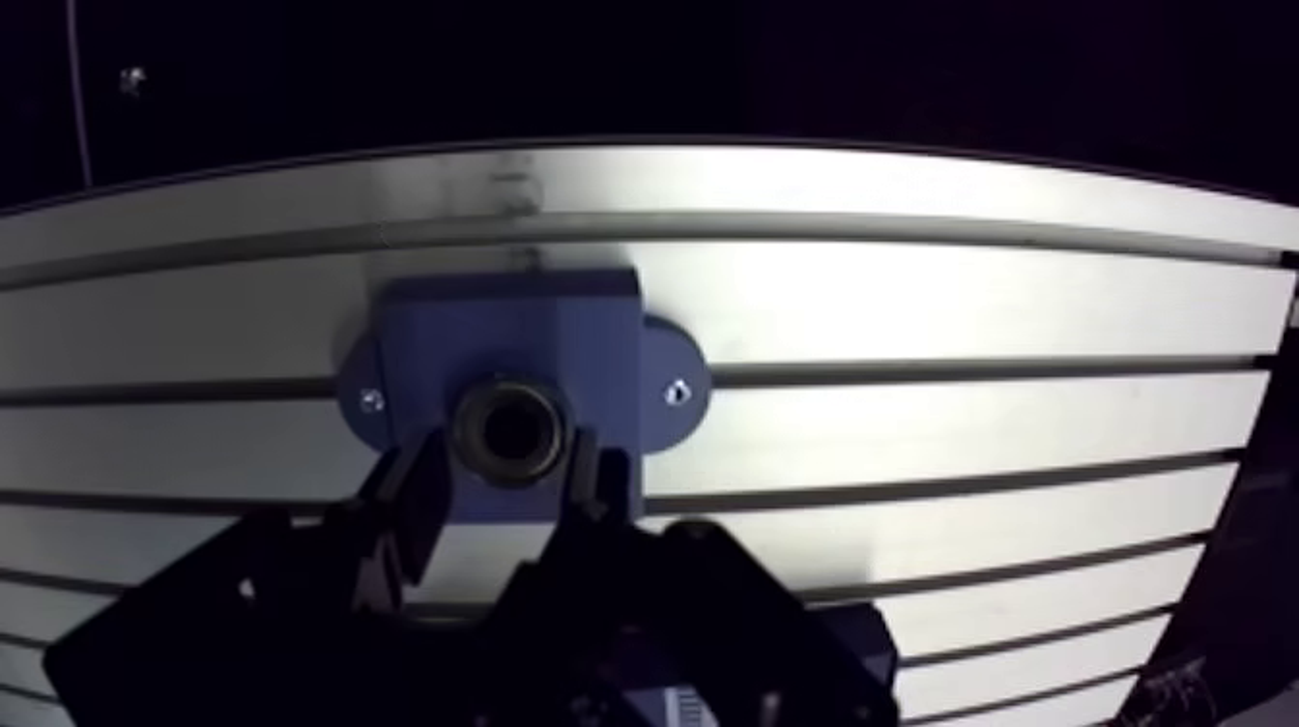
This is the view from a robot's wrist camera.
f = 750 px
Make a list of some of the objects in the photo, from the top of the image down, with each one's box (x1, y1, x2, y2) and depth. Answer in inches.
- silver screw: [120, 66, 147, 99], 7.2 in
- blue mounting block: [338, 271, 711, 524], 8.1 in
- silver screw: [665, 379, 692, 406], 9.2 in

